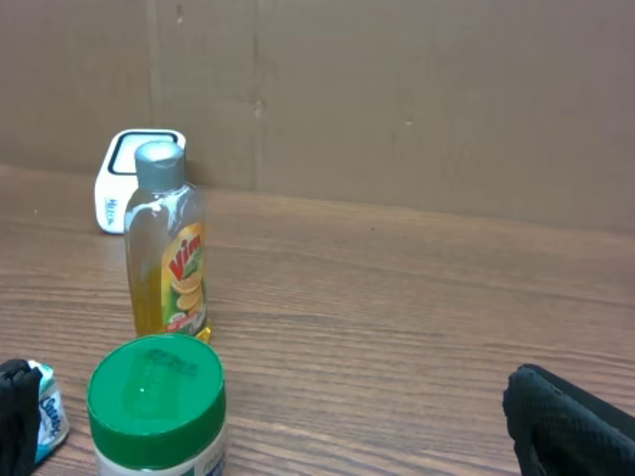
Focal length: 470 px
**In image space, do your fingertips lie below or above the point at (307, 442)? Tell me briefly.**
In the shot, the fingertips are above the point at (307, 442).

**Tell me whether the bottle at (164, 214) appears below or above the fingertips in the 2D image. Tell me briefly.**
In the 2D image, the bottle at (164, 214) is above the fingertips.

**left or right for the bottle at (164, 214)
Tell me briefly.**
Left, no doubt.

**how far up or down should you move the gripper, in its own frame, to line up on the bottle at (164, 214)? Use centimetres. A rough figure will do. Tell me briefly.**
It's 5 cm down in the gripper's frame.

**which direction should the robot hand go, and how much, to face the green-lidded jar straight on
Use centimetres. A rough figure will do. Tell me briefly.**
Jog 6 cm to the left and 10 cm down.

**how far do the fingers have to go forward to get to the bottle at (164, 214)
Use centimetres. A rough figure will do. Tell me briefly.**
About 20 cm, forward only.

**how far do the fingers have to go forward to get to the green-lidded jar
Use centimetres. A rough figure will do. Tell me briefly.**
Something like 9 cm.

